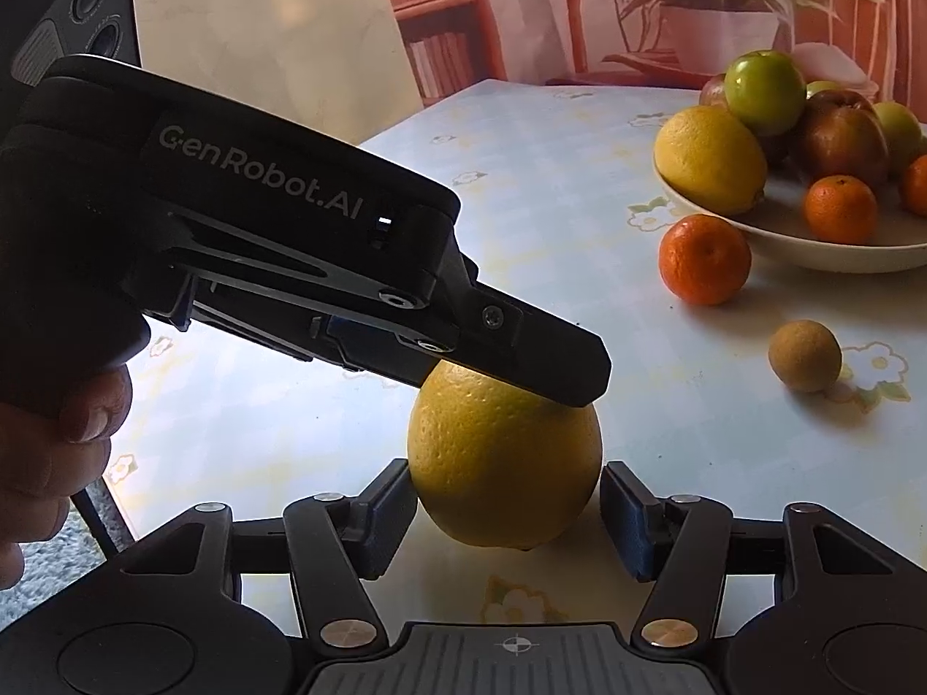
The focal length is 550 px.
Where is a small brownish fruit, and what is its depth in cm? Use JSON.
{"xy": [805, 358], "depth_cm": 16.5}
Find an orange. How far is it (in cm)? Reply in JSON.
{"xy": [703, 255], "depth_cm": 20.7}
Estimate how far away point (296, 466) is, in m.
0.209
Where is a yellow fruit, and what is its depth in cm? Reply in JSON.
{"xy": [505, 466], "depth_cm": 11.2}
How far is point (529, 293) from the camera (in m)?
0.262
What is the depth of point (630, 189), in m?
0.322
